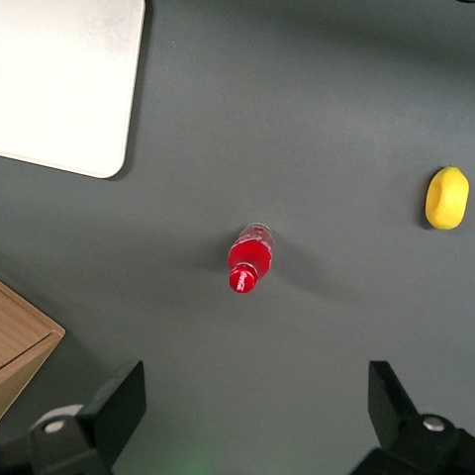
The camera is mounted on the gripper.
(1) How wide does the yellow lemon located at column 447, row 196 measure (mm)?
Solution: Around 53 mm across.
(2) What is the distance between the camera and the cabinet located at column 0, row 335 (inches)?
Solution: The cabinet located at column 0, row 335 sits about 20.4 in away.
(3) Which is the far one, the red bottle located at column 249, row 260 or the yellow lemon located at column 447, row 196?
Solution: The yellow lemon is further.
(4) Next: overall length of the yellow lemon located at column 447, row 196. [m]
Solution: Approximately 0.087 m.
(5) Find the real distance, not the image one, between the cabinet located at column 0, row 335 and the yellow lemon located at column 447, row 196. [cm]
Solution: That's roughly 63.5 cm.
